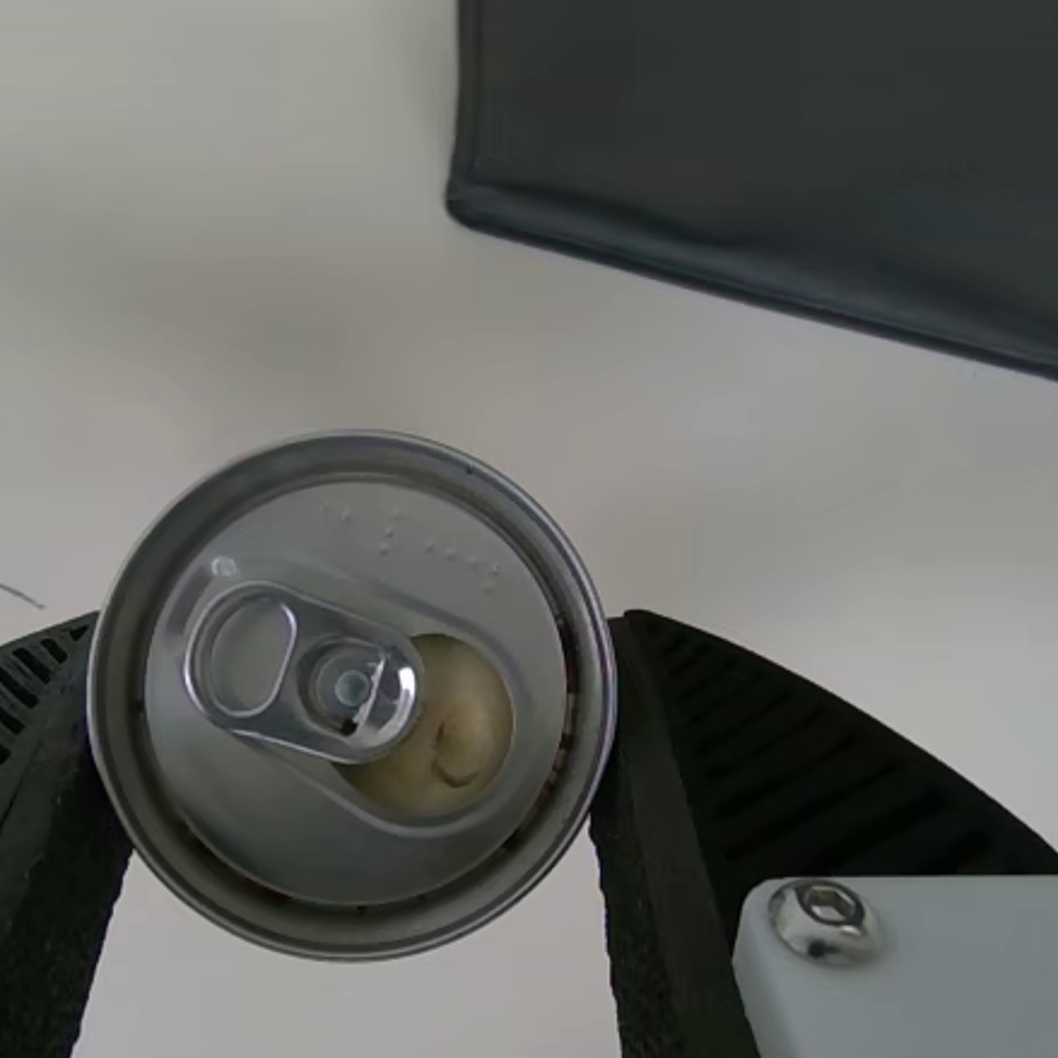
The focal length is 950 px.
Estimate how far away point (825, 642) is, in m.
0.358
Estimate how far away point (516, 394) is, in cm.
37.8
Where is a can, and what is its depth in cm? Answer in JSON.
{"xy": [475, 579], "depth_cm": 10.1}
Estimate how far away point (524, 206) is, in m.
0.381
